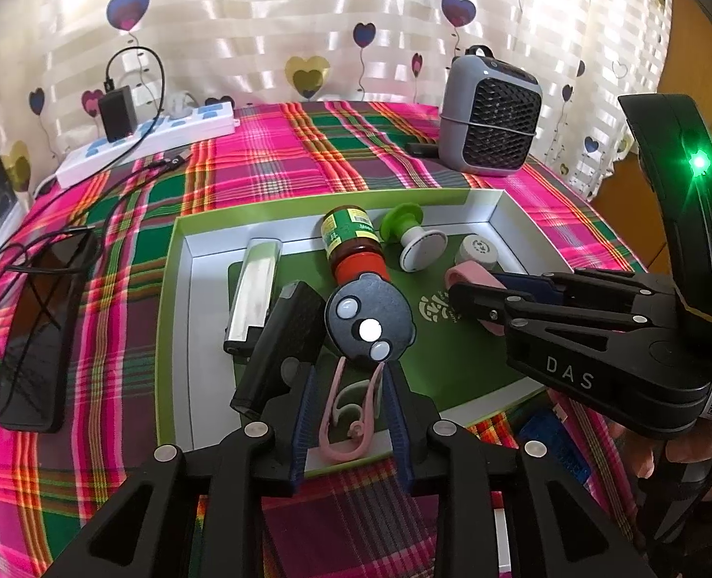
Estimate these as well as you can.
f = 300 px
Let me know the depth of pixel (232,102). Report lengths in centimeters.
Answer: 36.8cm
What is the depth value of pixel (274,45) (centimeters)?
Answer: 31.9cm
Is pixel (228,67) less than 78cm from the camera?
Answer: Yes
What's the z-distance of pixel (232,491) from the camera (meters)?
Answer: 0.052m
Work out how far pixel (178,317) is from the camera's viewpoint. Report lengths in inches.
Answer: 5.4in
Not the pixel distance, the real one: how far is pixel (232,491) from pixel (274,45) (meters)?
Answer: 0.483m
